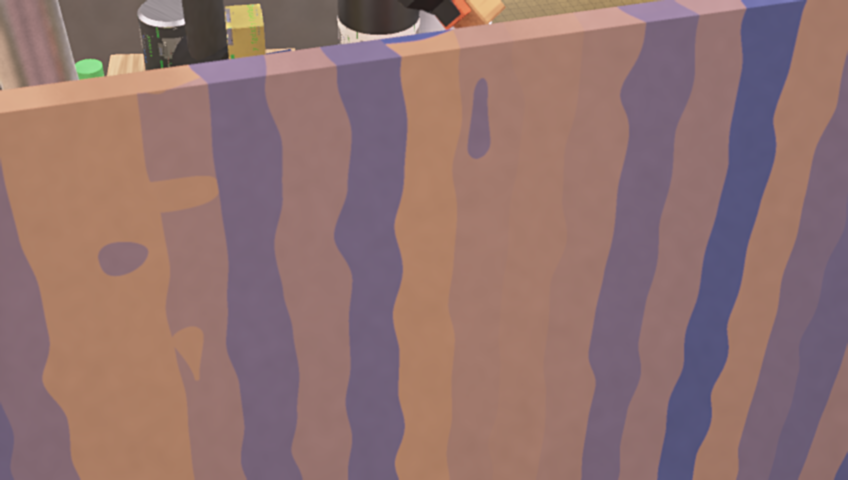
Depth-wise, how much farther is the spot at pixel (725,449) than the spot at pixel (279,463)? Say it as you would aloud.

five inches

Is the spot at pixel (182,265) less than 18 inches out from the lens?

no

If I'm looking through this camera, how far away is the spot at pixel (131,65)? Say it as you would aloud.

sixty-one inches

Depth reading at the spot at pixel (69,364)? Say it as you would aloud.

twenty-seven inches

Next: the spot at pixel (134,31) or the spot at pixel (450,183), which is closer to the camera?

the spot at pixel (450,183)

